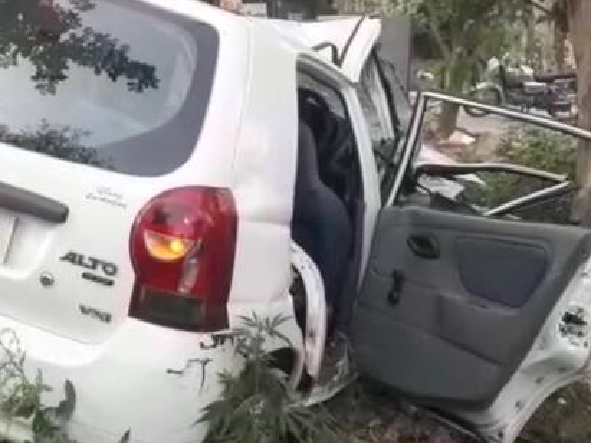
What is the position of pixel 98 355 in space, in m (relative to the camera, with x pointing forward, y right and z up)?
(2.32, -0.51, -0.35)

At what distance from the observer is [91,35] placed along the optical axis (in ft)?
8.65

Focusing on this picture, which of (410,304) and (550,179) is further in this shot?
(550,179)

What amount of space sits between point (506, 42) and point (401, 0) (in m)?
8.32

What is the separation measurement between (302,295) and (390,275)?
469mm

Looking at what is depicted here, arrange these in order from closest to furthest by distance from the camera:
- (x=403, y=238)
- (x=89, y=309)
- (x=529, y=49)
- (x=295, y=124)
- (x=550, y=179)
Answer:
(x=89, y=309) → (x=295, y=124) → (x=403, y=238) → (x=550, y=179) → (x=529, y=49)

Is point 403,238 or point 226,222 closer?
point 226,222

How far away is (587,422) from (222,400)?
173cm

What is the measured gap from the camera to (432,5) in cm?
1271

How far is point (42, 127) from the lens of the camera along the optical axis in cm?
248

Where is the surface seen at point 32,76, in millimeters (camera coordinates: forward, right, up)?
(2586, -764, 420)

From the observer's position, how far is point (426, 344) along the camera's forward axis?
10.5 feet

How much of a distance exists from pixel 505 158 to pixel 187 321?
23.1 ft

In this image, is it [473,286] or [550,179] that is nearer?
[473,286]

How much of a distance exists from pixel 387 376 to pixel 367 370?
0.09m

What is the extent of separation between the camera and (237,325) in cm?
247

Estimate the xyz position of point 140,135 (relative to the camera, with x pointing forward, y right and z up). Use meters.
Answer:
(2.43, -0.42, 0.23)

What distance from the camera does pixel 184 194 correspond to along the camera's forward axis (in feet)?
7.67

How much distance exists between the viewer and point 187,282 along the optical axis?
2345 millimetres

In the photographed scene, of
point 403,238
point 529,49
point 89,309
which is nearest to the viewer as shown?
point 89,309

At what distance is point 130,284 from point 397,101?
8.69 feet

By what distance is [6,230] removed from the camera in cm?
240

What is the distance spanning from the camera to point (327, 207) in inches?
128
